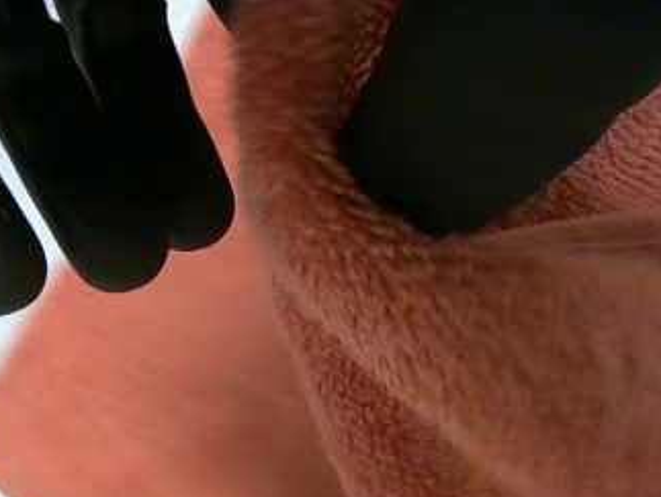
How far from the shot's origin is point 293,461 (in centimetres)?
21.5

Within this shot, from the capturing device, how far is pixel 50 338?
0.303 meters

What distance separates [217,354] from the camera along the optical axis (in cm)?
25.2

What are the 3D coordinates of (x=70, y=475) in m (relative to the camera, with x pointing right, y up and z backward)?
(-0.089, -0.079, -0.264)

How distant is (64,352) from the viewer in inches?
11.58

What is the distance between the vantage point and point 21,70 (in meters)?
0.121

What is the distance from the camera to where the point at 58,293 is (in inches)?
12.33

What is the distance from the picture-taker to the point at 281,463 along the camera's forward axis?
216 millimetres

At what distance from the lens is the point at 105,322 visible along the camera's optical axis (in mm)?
289

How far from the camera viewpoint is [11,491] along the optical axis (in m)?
0.284
